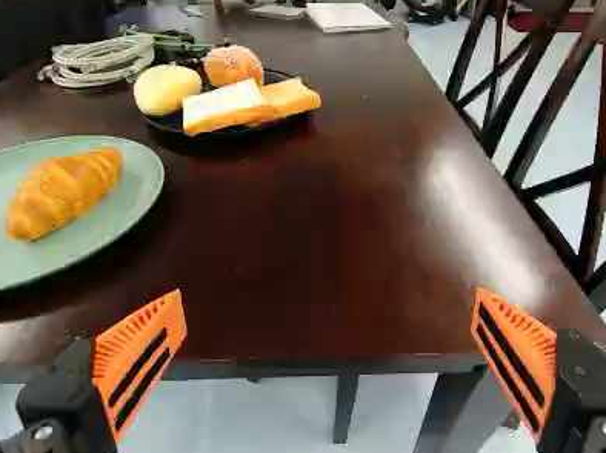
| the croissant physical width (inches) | 2.6 |
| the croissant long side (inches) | 4.7 |
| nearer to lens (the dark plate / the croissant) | croissant |
